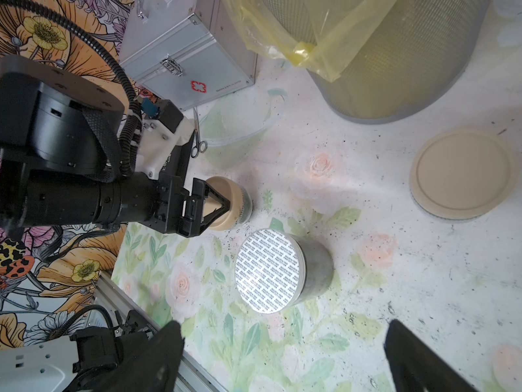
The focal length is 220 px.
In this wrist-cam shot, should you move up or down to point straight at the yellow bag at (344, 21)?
Up, in its own frame.
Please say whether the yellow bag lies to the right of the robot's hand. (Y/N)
Y.
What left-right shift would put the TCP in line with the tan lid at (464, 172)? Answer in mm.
It comes to 169 millimetres right.
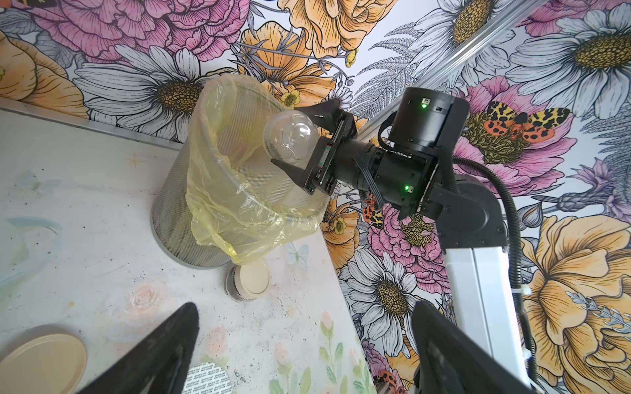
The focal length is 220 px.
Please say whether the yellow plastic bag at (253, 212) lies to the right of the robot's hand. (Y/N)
N.
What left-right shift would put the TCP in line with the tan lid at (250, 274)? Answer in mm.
It comes to 118 millimetres left.
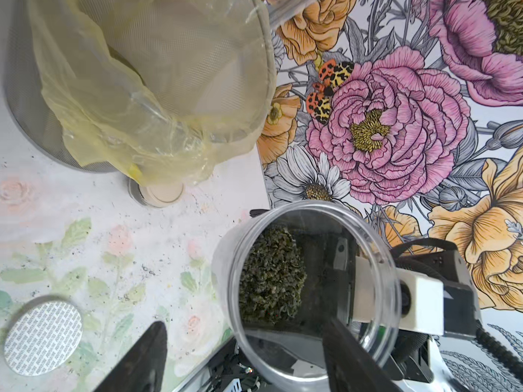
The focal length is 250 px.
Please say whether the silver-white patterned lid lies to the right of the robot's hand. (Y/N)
N.
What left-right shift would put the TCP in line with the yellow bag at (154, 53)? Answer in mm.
It comes to 158 millimetres left.
